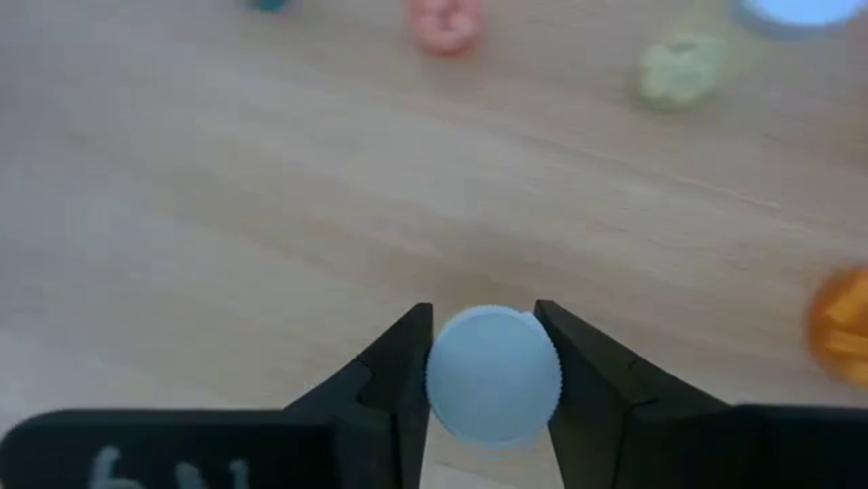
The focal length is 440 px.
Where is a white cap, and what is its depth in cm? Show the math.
Position in the image: (492, 385)
Endpoints: (493, 306), (493, 447)
Apparent span = 447 - 306 = 141 px
True span ~ 2.5 cm
Depth = focal length * true span / apparent span = 440 * 2.5 / 141 = 7.8 cm
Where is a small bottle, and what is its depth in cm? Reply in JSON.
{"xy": [730, 33], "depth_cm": 13.1}
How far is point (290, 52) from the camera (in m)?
0.139
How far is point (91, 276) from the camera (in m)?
0.147
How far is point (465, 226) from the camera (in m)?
0.138
